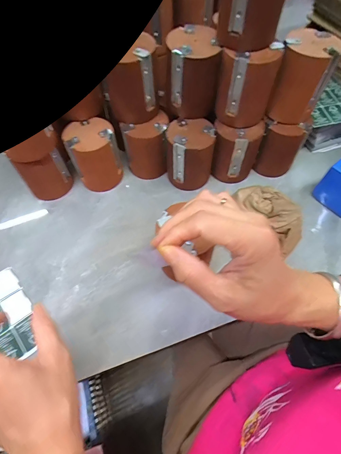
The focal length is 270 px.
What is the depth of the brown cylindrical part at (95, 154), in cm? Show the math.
Endpoints: (84, 120), (101, 192)
Physical size ≈ 12.6 cm
Apparent size = sqrt((101 - 84)^2 + (192 - 120)^2) = 74 px
Depth = focal length * physical size / apparent size = 270 * 12.6 / 74 = 46.0 cm
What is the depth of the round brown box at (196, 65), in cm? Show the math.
Endpoints: (193, 25), (194, 118)
Physical size ≈ 14.2 cm
Apparent size = sqrt((194 - 193)^2 + (118 - 25)^2) = 93 px
Depth = focal length * physical size / apparent size = 270 * 14.2 / 93 = 41.2 cm
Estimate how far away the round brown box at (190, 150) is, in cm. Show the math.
Endpoints: (190, 119), (190, 190)
Physical size ≈ 12.3 cm
Apparent size = 190 - 119 = 71 px
Depth = focal length * physical size / apparent size = 270 * 12.3 / 71 = 46.8 cm
